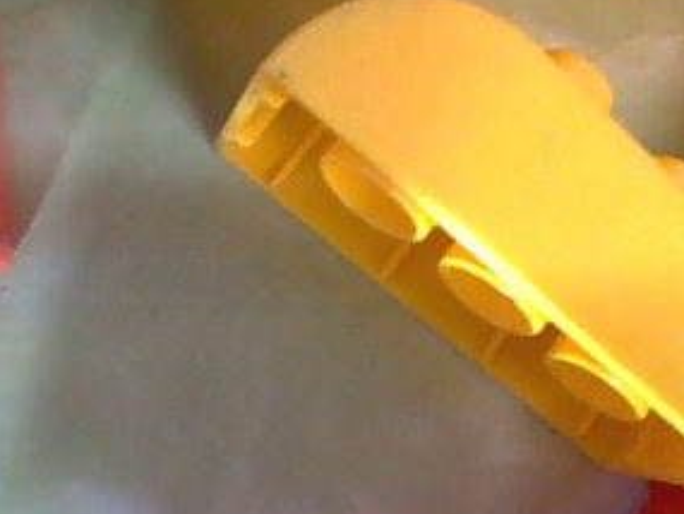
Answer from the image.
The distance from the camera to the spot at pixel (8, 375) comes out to 4 in.
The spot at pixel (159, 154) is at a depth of 4 in.
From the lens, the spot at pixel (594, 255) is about 3 in away.
